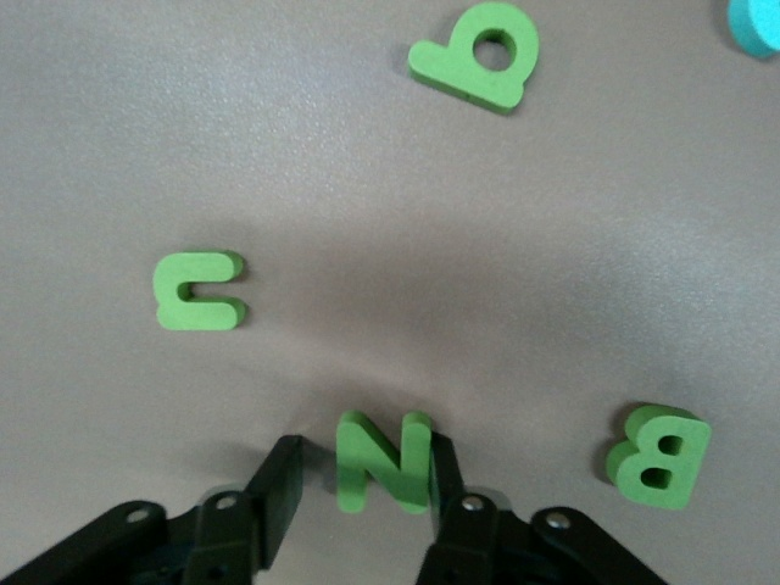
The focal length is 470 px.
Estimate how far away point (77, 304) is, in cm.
14.4
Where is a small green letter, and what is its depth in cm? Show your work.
Pixel: (653, 466)
Edges: (640, 503), (672, 407)
Size in the image = √((672 − 640)² + (503 − 407)²) = 101 px
True size ≈ 3.2 cm
Distance = focal length × true size / size in the image = 470 × 3.2 / 101 = 14.9 cm
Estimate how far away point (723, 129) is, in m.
0.136
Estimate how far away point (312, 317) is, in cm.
14.5
